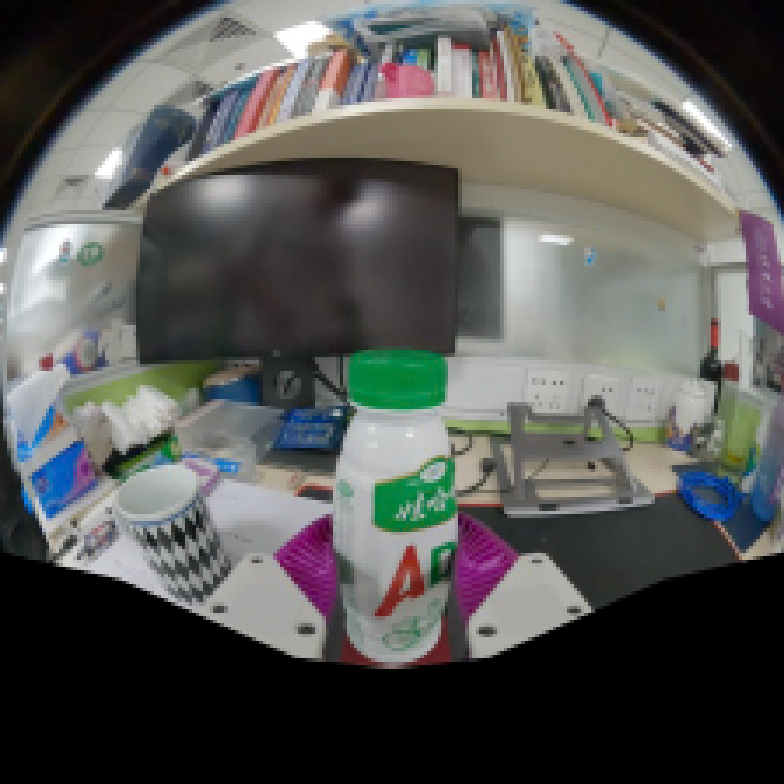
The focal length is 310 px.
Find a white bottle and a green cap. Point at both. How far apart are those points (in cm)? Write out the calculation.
White bottle: at (397, 505), depth ≈ 9.6 cm
Green cap: at (393, 379), depth ≈ 9.6 cm
Difference in the image plane ≈ 4.1 cm
Depth difference = 9.6 − 9.6 = 0.0 cm
Straight-line distance = √(difference in the image plane² + depth difference²) = √(4.1² + 0.0²) = 4.1 cm
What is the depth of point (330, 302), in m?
0.439
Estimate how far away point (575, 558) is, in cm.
23.2
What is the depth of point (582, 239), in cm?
44.2
